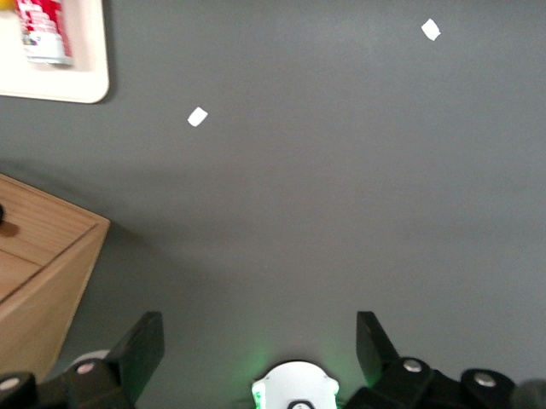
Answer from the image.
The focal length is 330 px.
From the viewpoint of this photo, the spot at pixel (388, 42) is 48.7 cm away.
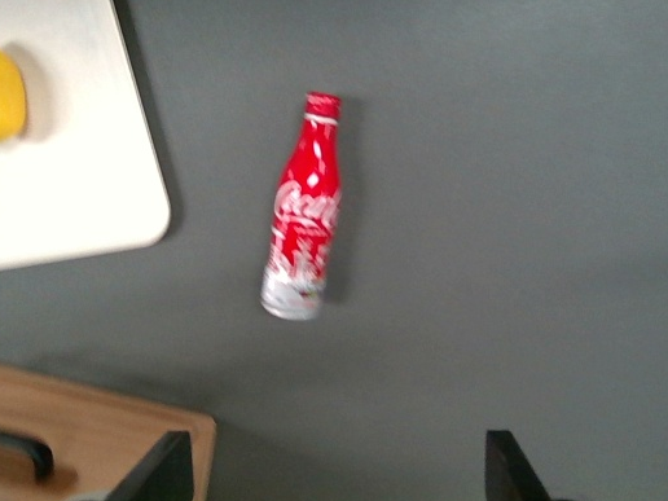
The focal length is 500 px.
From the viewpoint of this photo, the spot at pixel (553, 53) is 39.5 cm away.
